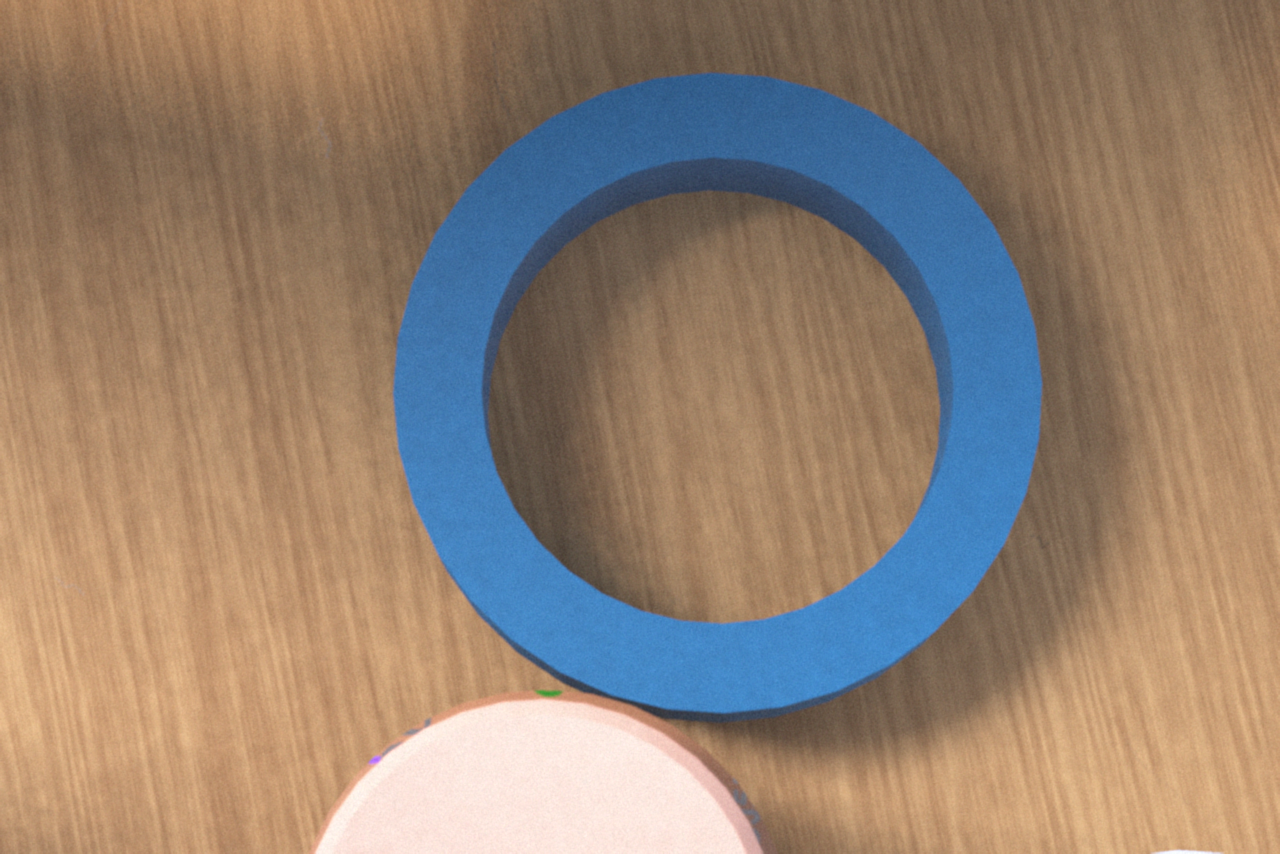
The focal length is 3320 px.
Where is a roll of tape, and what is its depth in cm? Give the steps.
Pixel: (812, 175)
Opposite edges: (487, 623), (944, 166)
Apparent span = √((944 − 487)² + (623 − 166)²) = 646 px
Actual span ≈ 10.5 cm
Depth = focal length × actual span ÷ apparent span = 3320 × 10.5 ÷ 646 = 54.0 cm
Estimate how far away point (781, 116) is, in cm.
54.2
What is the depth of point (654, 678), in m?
0.53
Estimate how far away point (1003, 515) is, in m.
0.53
